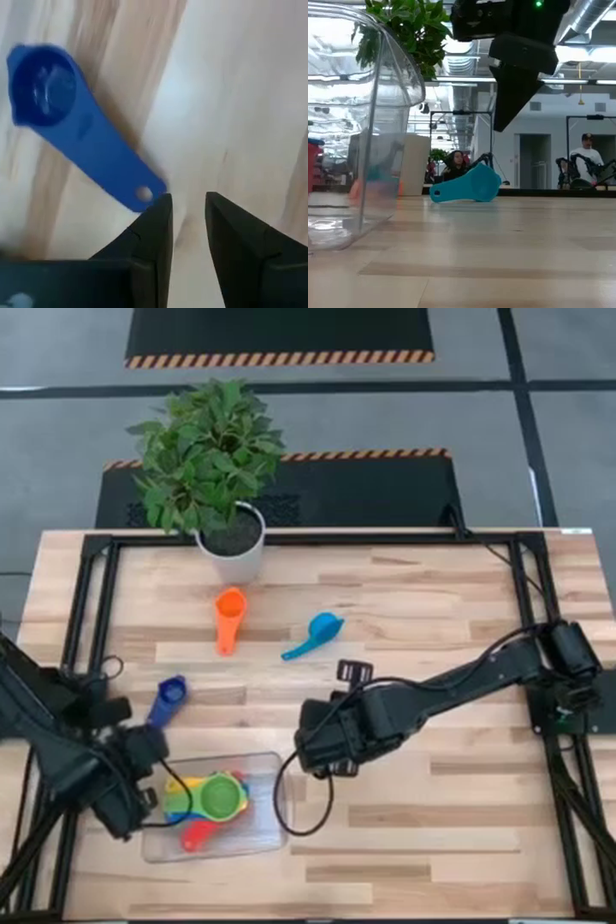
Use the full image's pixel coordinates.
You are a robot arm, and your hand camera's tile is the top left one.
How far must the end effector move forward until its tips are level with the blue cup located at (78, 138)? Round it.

7 cm

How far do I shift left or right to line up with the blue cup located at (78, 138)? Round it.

left 6 cm

